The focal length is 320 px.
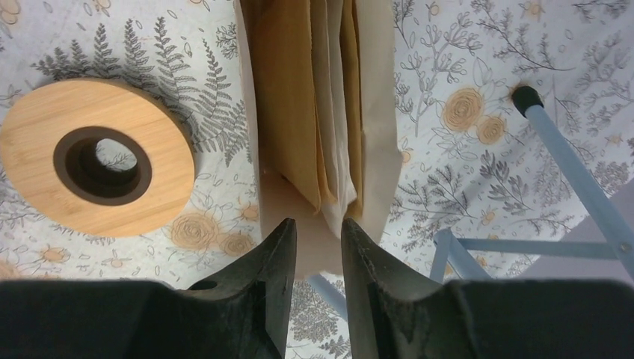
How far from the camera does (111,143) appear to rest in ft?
0.798

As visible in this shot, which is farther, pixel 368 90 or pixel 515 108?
pixel 515 108

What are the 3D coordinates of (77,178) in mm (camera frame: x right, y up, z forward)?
(-173, 3, 228)

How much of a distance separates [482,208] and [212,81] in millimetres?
297

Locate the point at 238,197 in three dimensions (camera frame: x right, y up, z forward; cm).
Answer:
(-7.2, -1.3, 28.6)

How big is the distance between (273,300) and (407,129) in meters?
0.238

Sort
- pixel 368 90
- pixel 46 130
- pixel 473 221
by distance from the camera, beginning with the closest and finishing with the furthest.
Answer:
pixel 368 90 < pixel 46 130 < pixel 473 221

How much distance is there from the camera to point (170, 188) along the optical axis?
24.2cm

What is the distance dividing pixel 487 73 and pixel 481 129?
0.169 feet

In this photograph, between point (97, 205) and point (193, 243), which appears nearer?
point (97, 205)

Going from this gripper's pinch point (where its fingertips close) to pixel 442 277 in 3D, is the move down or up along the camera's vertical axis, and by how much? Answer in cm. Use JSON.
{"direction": "down", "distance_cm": 6.1}

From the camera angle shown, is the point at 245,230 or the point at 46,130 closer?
the point at 46,130

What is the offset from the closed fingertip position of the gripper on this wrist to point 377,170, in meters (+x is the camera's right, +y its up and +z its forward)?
(0.031, 0.025, 0.018)

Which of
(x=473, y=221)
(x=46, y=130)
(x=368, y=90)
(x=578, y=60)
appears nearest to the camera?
(x=368, y=90)

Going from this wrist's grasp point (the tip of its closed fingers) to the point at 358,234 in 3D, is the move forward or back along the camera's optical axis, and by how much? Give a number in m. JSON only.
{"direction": "back", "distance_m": 0.034}

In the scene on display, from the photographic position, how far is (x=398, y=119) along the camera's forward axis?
0.920 feet

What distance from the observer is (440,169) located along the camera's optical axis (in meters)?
0.315

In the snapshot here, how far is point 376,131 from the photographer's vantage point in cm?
16.3

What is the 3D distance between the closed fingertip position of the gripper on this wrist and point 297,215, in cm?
2.3

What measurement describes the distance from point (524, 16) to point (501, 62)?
0.120 feet

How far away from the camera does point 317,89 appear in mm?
147

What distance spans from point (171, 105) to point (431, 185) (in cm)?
24.3

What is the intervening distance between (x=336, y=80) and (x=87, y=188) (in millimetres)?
202

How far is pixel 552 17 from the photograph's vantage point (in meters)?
0.264

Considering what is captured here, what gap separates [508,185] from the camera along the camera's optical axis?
341mm

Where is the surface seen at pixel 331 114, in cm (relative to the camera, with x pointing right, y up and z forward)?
(0.5, 3.2, 15.1)

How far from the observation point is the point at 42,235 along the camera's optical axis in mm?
267
